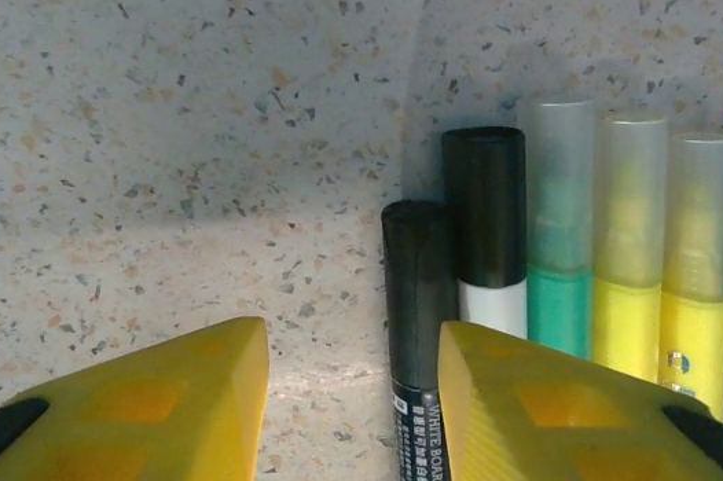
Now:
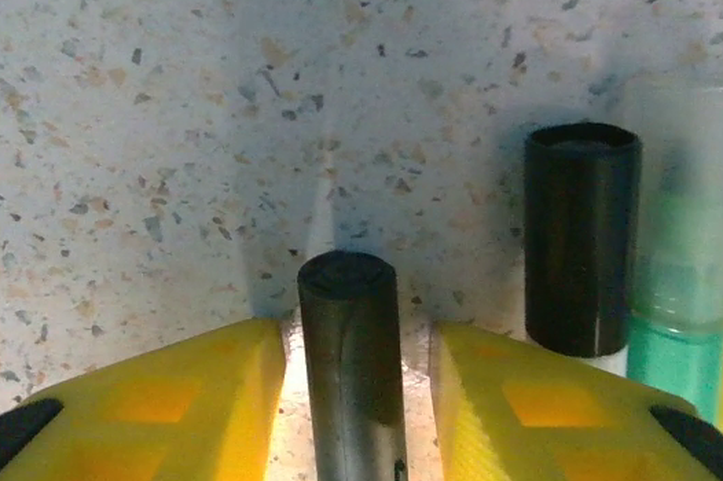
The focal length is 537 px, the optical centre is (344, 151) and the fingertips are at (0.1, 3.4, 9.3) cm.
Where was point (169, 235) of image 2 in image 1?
[199, 213]
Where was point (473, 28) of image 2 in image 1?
[420, 62]
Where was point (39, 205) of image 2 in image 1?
[100, 190]
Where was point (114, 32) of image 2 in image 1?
[165, 63]
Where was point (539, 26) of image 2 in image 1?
[466, 61]
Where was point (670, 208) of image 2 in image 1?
[548, 186]
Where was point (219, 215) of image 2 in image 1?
[237, 197]
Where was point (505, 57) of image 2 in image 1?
[443, 82]
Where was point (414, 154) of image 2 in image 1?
[380, 151]
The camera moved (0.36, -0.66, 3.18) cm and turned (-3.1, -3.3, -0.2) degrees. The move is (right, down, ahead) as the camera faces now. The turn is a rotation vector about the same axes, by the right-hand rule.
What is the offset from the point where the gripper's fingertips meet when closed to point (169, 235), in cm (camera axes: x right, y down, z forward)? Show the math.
In image 1: (199, 213)
Lens distortion: small
With the camera's turn undone = (199, 213) rotated by (3.1, 3.3, 0.2) degrees = (232, 183)
Parallax in x = 232 - 169 = 63 px
Pixels from centre = 232 - 344 = -112 px
Depth = (focal length * move right - pixels from centre * move ahead) / parallax = (537 * 0.36 - (-112) * 3.18) / 63 = (193.32 - (-356.16)) / 63 = 549.48 / 63 = 8.7 cm
Right of the camera = (x - centre x) * depth / focal length = (169 - 344) * 8.7 / 537 = -2.8 cm
Down from the camera = (y - centre y) * depth / focal length = (235 - 151) * 8.7 / 537 = 1.4 cm
From the fingertips = (right, down, depth) - fingertips = (-2.8, 1.4, 8.7) - (0.1, 3.4, 9.3) = (-2.9, -2.0, -0.6) cm
Between the fingers? no
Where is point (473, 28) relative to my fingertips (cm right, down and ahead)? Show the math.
In image 1: (420, 62)
Lens distortion: small
With the camera's turn undone = (420, 62) rotated by (3.1, 3.3, 0.2) degrees = (453, 31)
Parallax in x = 453 - 473 = -20 px
Pixels from centre = 453 - 344 = 109 px
Depth = (focal length * move right - pixels from centre * move ahead) / parallax = (537 * 0.36 - 109 * 3.18) / (-20) = (193.32 - 346.62) / (-20) = -153.3 / (-20) = 7.7 cm
Right of the camera = (x - centre x) * depth / focal length = (473 - 344) * 7.7 / 537 = 1.8 cm
Down from the camera = (y - centre y) * depth / focal length = (28 - 151) * 7.7 / 537 = -1.8 cm
From the fingertips = (right, down, depth) - fingertips = (1.8, -1.8, 7.7) - (0.1, 3.4, 9.3) = (1.7, -5.2, -1.6) cm
Between the fingers? no
